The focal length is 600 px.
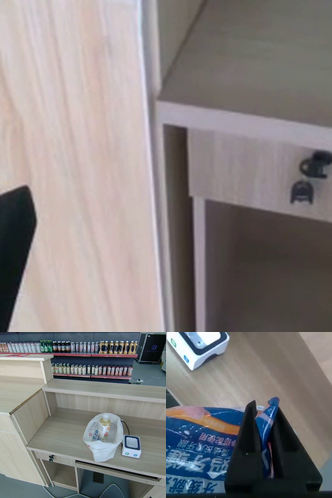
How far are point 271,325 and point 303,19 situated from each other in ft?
1.64

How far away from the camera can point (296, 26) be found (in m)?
0.64

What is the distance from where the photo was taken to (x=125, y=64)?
54.4 cm

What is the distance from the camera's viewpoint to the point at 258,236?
1054 mm

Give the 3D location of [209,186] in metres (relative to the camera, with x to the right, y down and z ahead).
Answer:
(0.045, 0.023, 0.626)

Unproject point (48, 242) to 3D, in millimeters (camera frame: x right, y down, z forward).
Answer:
(-145, 95, 737)

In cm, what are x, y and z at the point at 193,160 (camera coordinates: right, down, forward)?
(2.7, -0.4, 61.0)

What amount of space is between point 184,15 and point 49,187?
23.4cm

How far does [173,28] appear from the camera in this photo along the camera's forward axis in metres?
0.58

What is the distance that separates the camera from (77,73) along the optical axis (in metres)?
0.56

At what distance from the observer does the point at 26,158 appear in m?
0.65

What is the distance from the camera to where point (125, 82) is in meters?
0.56

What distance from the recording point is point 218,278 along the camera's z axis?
2.781 feet

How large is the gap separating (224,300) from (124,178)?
396 millimetres

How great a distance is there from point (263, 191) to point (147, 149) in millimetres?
125

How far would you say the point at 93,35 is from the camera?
0.53 m

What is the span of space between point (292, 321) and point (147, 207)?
413mm

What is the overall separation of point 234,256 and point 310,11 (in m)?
0.46
